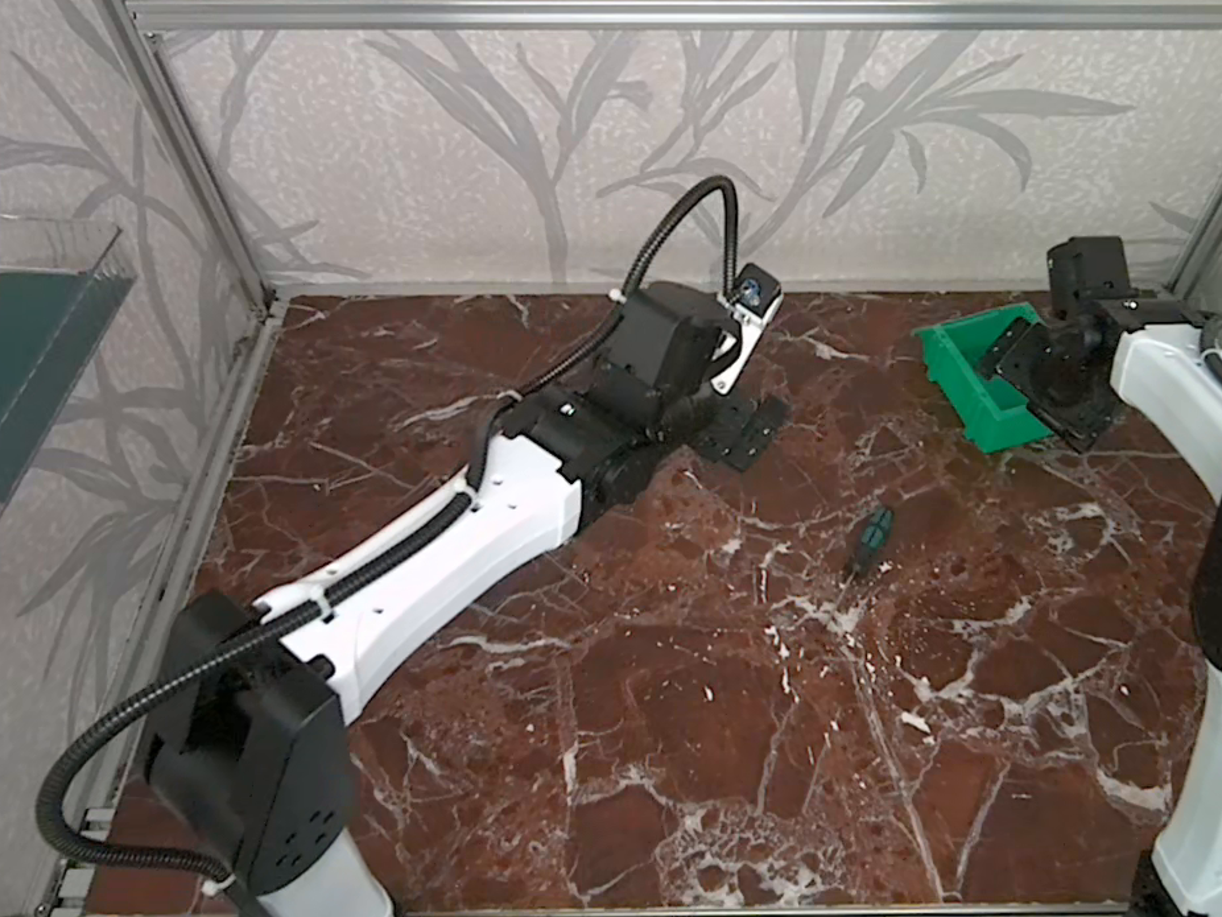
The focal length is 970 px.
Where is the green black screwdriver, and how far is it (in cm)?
(880, 528), 99.7 cm
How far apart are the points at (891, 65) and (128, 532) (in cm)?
94.0
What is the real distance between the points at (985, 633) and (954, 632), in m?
0.03
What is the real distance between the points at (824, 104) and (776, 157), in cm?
8.4
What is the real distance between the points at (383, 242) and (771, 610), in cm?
66.6
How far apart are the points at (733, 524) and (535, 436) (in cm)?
47.9
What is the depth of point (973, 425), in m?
1.06
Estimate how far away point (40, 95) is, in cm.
87.1
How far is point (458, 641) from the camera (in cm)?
93.9
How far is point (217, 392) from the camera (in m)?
1.20
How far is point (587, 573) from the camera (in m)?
0.98
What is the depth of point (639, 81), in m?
1.06
